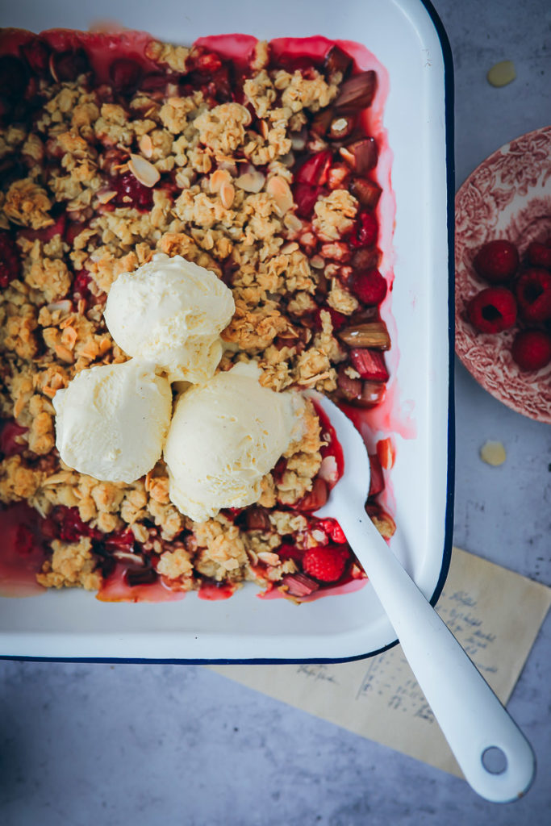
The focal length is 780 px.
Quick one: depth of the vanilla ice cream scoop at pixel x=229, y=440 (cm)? 33.3
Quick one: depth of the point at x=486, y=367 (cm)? 39.0
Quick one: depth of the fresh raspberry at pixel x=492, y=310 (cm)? 38.5
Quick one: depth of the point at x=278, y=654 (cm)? 33.8
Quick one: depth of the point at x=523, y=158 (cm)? 39.4
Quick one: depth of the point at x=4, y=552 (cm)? 37.2
